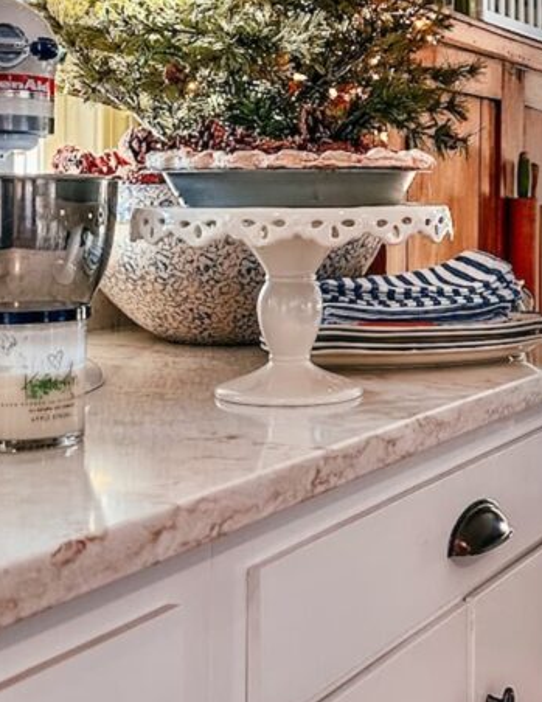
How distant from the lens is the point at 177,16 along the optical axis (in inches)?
52.0

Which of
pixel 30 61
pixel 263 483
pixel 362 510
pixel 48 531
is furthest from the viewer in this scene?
pixel 30 61

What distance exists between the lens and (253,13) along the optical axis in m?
1.29

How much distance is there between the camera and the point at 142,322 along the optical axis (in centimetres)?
142

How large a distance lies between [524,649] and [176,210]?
562 millimetres

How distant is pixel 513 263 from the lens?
2.12m

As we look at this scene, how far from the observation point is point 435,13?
1371mm

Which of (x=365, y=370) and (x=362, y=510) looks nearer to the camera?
(x=362, y=510)

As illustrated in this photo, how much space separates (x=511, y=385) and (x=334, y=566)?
31cm

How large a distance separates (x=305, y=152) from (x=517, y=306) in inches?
14.3

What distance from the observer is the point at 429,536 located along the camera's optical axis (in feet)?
3.34

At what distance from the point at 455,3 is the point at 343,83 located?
0.54 metres

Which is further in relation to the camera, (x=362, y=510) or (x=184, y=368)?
(x=184, y=368)

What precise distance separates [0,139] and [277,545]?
1.77 feet

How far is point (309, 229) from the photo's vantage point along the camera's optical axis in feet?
3.33

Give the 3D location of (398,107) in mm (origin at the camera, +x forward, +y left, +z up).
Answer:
(1340, -143, 274)

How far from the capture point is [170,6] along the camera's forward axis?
1322 mm

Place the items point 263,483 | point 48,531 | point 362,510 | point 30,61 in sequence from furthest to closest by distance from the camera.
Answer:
point 30,61
point 362,510
point 263,483
point 48,531

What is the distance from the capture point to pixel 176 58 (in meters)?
1.31

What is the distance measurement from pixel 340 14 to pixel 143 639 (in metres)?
0.80

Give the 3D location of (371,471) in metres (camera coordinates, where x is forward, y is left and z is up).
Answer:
(0.92, -0.08, -0.09)

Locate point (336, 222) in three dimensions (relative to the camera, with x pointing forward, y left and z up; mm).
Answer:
(1022, -55, 109)
